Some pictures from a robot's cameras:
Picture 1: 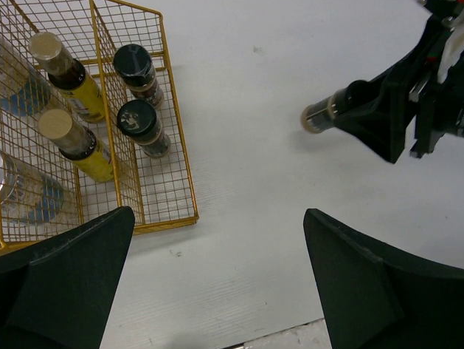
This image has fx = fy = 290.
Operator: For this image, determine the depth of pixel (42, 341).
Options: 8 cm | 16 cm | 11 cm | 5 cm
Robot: 8 cm
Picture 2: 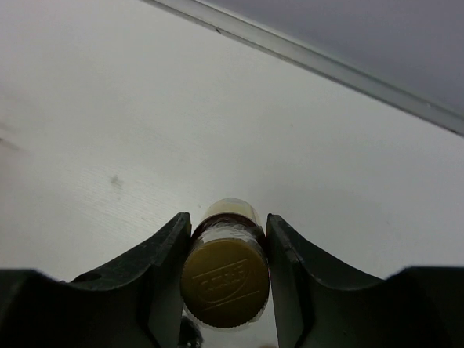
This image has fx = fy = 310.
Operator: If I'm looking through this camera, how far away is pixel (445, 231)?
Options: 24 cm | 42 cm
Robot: 42 cm
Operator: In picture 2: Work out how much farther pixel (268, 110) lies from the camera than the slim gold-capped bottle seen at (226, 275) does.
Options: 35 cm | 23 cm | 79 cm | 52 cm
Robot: 35 cm
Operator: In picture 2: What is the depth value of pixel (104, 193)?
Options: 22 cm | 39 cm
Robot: 39 cm
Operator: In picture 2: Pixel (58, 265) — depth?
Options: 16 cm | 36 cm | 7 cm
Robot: 36 cm
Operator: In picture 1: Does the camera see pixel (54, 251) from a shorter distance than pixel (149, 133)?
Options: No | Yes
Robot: Yes
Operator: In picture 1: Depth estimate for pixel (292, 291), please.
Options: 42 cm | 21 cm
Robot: 42 cm
